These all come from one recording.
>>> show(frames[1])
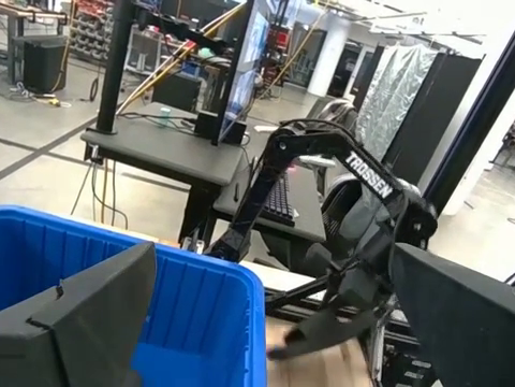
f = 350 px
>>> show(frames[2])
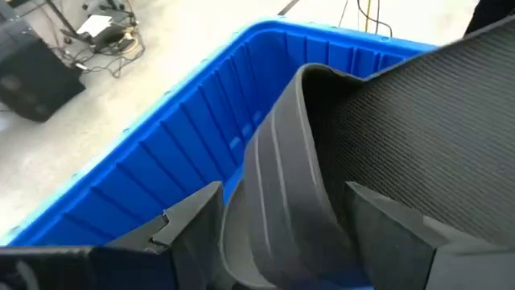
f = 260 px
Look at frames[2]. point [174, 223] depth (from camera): 6.8 cm
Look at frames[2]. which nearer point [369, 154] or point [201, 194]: point [201, 194]
